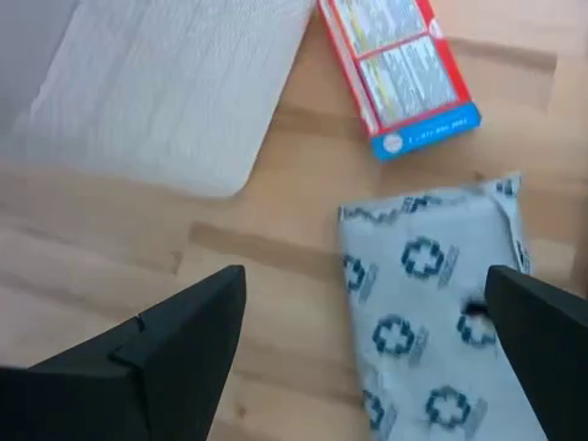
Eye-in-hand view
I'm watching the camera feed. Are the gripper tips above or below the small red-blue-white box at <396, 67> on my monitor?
The gripper tips appear below the small red-blue-white box at <396, 67> in the image.
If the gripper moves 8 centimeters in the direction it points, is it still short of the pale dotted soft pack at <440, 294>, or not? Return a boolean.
true
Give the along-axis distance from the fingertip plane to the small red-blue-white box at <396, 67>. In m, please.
Approx. 0.201 meters.
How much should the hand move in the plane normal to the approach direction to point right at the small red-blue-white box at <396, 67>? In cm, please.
Aligning the claw with the small red-blue-white box at <396, 67> in gripper coordinates takes 2.9 centimeters to the right and 5.8 centimeters up.
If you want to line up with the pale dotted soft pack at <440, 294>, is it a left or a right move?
Right!
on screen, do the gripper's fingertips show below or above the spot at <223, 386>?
The gripper's fingertips appear above the spot at <223, 386> in the picture.
